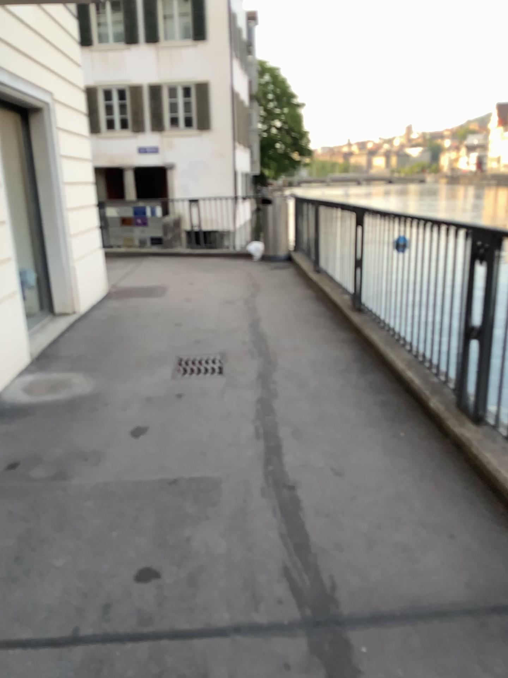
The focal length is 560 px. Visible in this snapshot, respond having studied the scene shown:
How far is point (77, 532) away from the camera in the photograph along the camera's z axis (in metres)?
2.31

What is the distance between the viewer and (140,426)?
10.9 ft

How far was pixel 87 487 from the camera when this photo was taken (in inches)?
105

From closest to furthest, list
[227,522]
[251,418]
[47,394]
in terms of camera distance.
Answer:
[227,522], [251,418], [47,394]

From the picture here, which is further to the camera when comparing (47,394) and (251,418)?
(47,394)

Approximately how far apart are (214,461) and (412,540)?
1.09 meters

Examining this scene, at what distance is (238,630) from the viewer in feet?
5.89

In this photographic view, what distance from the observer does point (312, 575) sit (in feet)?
6.68

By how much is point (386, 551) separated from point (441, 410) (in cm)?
116

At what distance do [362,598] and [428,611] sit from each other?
217mm

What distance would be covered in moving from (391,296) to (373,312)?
572 millimetres

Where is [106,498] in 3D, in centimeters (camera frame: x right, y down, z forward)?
(-69, 74, 256)

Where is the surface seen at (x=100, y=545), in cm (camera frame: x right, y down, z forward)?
(-62, 83, 223)

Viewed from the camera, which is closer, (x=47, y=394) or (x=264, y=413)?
(x=264, y=413)

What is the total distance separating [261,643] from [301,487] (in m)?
0.92

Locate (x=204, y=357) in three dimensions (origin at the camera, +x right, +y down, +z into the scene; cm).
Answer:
(-42, 17, 462)

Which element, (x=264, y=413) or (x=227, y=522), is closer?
(x=227, y=522)

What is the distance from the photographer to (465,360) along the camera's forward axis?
3029mm

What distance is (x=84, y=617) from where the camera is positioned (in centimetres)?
186

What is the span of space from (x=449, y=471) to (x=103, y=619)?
66.6 inches

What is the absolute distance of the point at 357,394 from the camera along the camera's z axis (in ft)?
12.1

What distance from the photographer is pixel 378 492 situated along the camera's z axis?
8.32 feet

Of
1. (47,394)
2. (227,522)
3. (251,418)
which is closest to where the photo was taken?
(227,522)
